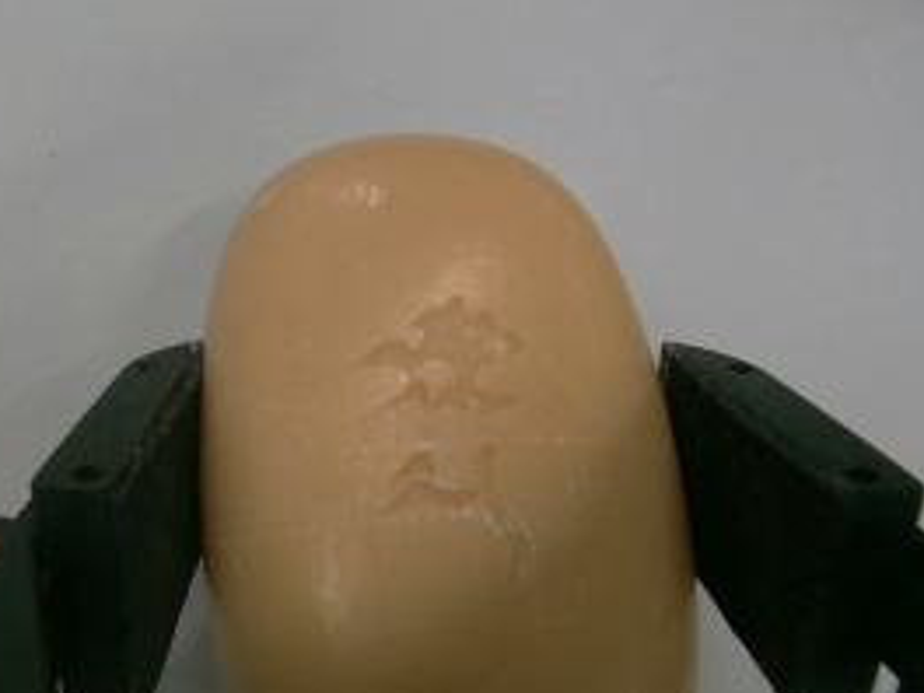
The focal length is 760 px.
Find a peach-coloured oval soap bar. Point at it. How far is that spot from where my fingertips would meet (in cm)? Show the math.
Where the fingertips would meet: at (418, 404), depth ≈ 11.4 cm
Peach-coloured oval soap bar: at (449, 561), depth ≈ 7.4 cm
Forward = object depth − fingertip depth = 7.4 − 11.4 = -4.0 cm
Right of the fingertips ≈ 0.0 cm
Down from the fingertips ≈ 1.3 cm
Distance = √(forward² + right² + down²) = √((-4.0)² + 0.0² + 1.3²) = 4.2 cm
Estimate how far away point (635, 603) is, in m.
0.077
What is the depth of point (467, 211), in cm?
9.1
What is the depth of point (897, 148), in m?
0.148
